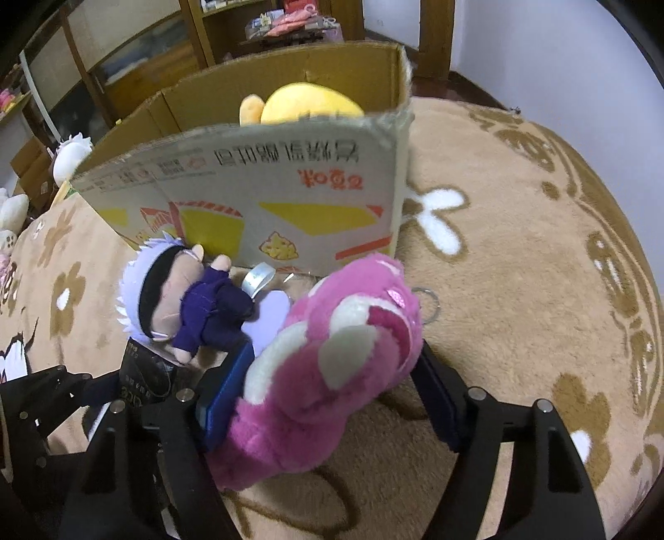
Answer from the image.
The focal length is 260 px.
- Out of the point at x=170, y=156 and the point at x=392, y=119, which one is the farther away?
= point at x=170, y=156
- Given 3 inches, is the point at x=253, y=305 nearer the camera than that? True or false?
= False
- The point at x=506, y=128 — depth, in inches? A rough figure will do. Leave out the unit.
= 9
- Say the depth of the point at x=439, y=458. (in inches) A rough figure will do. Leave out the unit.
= 4
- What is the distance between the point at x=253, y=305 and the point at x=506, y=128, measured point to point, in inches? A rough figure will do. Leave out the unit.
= 14
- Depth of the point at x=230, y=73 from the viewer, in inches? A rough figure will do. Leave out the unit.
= 6
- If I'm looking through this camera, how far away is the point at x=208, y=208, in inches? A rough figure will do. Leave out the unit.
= 5
